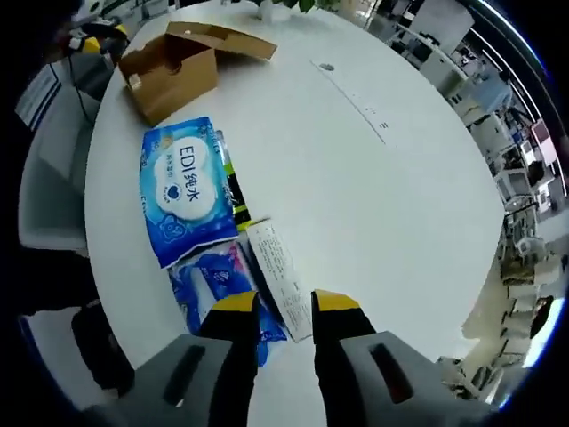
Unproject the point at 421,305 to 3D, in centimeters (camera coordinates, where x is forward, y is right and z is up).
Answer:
(22.2, 22.8, -15.8)

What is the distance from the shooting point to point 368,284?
225 millimetres

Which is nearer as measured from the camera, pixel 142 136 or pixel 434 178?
pixel 142 136

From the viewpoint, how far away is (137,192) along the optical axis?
0.22m

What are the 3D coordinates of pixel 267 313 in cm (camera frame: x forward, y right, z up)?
(16.9, -1.8, -10.4)

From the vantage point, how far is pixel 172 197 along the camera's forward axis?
0.607 feet

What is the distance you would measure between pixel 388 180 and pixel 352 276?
16.8 centimetres

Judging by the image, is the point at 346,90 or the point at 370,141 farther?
the point at 346,90

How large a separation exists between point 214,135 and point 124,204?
0.18 m

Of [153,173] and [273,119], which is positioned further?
[273,119]

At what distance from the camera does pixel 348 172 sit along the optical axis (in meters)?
0.27

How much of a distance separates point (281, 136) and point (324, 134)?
0.238 feet

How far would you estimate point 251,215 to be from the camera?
233 mm

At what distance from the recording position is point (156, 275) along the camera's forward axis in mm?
193

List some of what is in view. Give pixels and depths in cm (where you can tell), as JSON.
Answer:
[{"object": "white slip", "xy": [277, 271], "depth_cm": 15.7}, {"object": "smaller blue pack", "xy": [214, 282], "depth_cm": 14.9}, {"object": "box", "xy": [169, 63]}]

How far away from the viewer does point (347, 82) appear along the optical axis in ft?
1.14

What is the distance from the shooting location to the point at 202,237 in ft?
0.59

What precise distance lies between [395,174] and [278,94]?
25.6 cm
